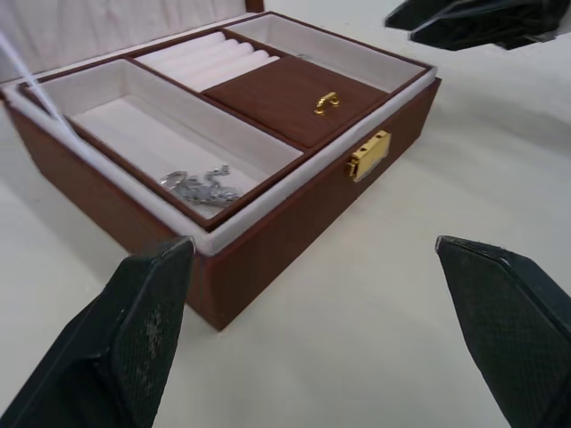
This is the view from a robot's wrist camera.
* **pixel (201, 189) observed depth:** 6 in
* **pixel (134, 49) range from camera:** 10 in
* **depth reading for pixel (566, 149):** 11 in
